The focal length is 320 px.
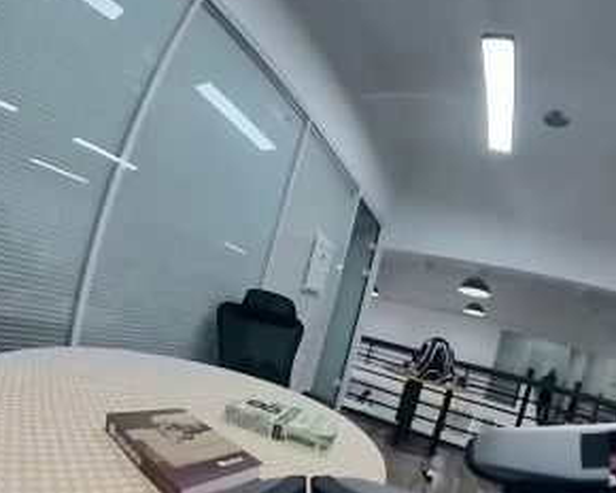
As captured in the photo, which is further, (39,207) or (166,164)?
(166,164)

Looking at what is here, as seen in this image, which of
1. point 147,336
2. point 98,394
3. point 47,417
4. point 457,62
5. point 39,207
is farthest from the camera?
point 457,62

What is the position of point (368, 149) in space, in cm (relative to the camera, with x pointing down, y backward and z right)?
(-98.9, -327.7, 60.5)

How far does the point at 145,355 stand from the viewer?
101.5 centimetres

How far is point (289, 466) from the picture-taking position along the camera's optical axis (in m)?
0.490

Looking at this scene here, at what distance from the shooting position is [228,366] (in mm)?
1556

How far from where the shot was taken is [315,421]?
691 mm

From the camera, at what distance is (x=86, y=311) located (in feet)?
3.551

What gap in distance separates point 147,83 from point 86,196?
1.779ft

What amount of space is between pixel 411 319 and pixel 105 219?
4937mm

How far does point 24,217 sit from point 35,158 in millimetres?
203

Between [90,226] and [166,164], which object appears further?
[166,164]

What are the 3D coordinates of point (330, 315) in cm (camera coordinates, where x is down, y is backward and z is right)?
(63.8, -293.7, 21.1)

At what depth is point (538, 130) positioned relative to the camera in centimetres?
259.6

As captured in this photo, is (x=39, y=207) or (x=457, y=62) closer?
(x=39, y=207)

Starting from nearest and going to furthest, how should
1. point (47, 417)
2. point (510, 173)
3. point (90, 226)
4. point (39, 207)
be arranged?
point (47, 417), point (39, 207), point (90, 226), point (510, 173)

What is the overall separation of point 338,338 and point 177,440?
10.345ft

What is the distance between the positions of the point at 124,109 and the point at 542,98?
2860 mm

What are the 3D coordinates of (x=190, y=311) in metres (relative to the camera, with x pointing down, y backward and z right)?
(0.314, -1.545, -0.601)

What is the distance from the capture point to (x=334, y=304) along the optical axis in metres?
3.279

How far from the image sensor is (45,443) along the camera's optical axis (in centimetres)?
32.9

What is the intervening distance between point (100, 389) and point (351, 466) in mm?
587

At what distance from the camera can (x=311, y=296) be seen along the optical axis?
2.594 m
